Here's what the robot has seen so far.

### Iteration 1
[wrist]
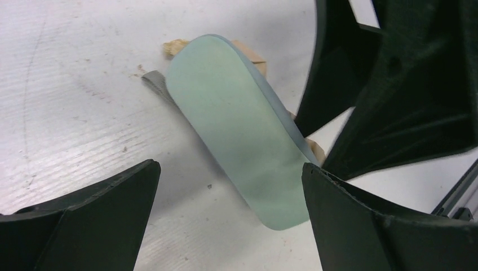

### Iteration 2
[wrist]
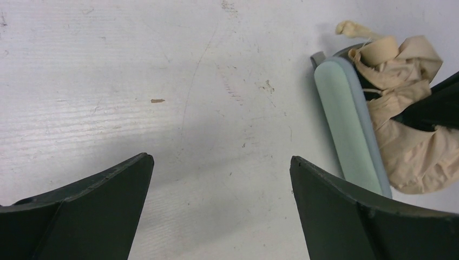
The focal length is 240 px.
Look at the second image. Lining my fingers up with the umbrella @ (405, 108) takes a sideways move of 0.19 m right.
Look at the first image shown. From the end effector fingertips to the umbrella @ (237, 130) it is 0.04 m.
